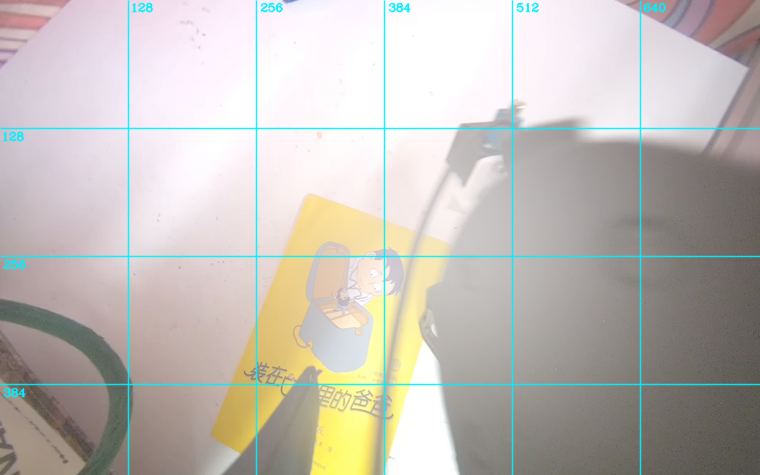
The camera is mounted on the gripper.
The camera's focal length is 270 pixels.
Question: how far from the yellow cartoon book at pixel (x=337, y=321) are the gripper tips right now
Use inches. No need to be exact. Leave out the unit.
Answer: 6

